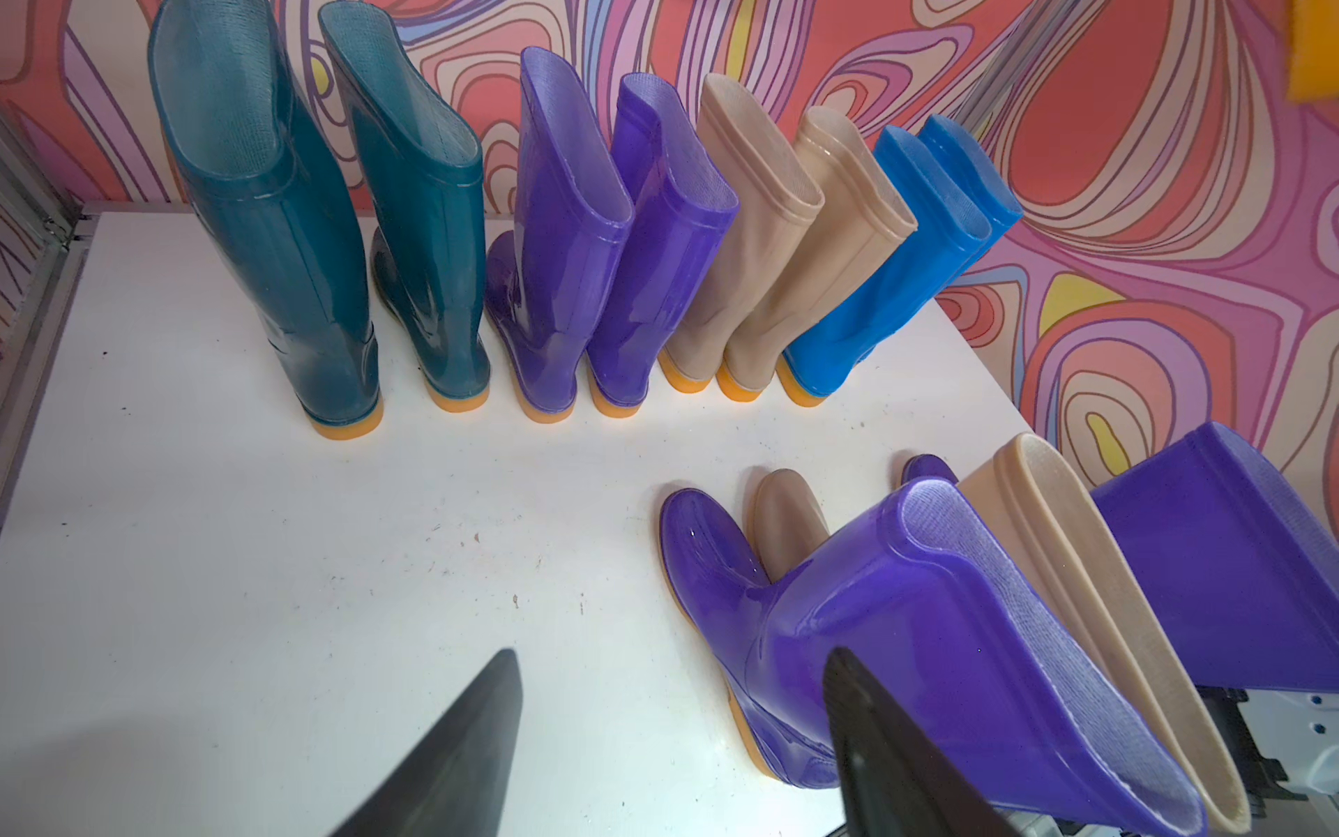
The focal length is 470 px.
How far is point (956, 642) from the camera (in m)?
0.221
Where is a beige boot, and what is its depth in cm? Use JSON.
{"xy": [741, 137], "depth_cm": 36.9}
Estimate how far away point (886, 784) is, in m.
0.071
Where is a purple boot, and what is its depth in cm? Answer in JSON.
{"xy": [551, 263], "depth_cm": 31.6}
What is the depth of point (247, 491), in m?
0.383
